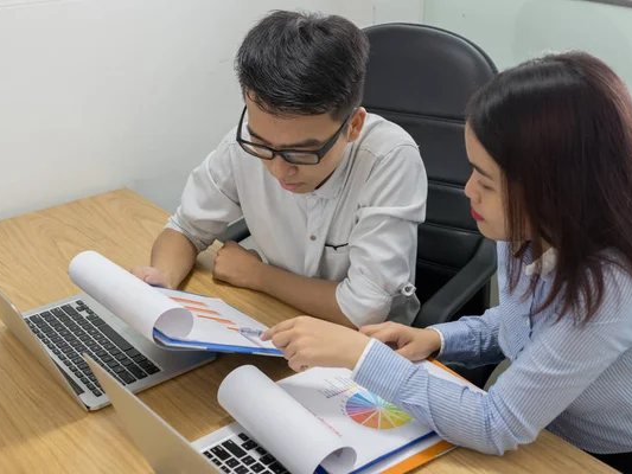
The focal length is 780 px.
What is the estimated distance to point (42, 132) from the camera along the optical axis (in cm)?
178

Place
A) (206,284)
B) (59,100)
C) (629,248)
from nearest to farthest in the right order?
(629,248) → (206,284) → (59,100)

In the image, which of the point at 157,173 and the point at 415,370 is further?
the point at 157,173

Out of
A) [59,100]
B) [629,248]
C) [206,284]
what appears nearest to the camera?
[629,248]

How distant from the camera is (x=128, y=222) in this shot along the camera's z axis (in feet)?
5.75

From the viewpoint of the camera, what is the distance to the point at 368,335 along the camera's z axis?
1.24m

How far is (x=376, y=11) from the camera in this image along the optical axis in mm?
2294

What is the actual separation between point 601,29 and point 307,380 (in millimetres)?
1378

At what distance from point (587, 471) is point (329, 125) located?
2.13ft

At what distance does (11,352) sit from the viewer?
4.28 feet

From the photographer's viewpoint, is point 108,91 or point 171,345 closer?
point 171,345

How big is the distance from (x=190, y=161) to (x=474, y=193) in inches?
44.2

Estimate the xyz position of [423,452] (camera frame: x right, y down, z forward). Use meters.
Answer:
(0.15, 0.29, 1.05)

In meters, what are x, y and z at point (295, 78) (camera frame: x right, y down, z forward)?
(-0.03, -0.25, 1.25)

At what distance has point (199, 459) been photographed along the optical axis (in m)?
0.82

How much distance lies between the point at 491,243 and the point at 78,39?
1014mm

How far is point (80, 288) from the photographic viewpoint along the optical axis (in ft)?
4.57

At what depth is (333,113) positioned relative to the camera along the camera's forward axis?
1.28 metres

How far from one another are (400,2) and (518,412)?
160cm

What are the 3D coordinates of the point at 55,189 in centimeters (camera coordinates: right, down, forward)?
(-61, -11, 185)

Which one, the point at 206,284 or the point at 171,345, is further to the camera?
the point at 206,284

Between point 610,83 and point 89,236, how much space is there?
1128 mm

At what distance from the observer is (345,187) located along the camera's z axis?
1445 millimetres
